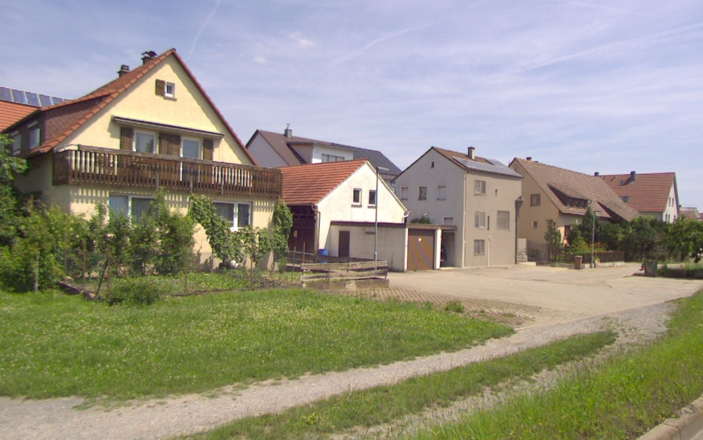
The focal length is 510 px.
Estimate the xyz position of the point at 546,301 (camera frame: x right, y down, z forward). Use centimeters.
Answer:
(585, 235, 1524)

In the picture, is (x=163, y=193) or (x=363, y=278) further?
(x=163, y=193)

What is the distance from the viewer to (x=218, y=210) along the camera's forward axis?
22.2 m

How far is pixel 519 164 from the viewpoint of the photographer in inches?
2238

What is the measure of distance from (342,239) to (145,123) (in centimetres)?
1319

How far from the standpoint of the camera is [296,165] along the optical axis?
3840 cm

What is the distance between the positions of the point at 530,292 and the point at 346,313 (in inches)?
370

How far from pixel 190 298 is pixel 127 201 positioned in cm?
866

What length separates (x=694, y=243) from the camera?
2879 centimetres

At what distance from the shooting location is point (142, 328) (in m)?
8.60

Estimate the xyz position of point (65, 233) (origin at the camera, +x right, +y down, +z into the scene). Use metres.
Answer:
(-9.33, 0.42, 16.32)

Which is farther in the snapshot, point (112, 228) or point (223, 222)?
point (223, 222)

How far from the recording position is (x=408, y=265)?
27.2m

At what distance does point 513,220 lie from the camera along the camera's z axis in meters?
46.6

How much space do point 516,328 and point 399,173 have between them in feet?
125

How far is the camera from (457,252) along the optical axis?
103 ft

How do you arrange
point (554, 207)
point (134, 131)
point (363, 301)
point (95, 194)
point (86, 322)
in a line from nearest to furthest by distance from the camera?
point (86, 322) → point (363, 301) → point (95, 194) → point (134, 131) → point (554, 207)

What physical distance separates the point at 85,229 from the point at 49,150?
5.10m

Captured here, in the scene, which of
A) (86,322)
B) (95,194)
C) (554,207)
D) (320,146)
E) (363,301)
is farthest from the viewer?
(554,207)

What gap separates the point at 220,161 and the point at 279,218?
3902 millimetres

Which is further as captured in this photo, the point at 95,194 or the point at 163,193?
the point at 163,193

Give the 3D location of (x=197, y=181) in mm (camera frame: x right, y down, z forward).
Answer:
(-6315, -1520, 20670)

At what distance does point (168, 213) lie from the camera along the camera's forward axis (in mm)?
18573
